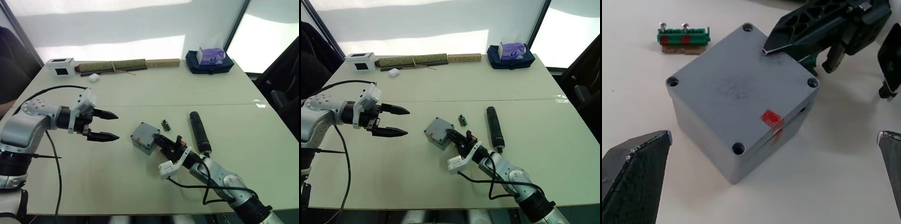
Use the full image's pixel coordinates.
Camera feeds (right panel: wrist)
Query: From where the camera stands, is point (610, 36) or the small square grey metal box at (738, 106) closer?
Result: small square grey metal box at (738, 106)
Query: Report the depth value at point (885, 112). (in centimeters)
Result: 26.9
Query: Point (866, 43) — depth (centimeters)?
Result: 23.1
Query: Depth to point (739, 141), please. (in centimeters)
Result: 17.8
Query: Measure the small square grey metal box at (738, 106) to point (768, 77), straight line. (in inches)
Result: 1.2
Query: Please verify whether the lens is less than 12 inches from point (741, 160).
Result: yes
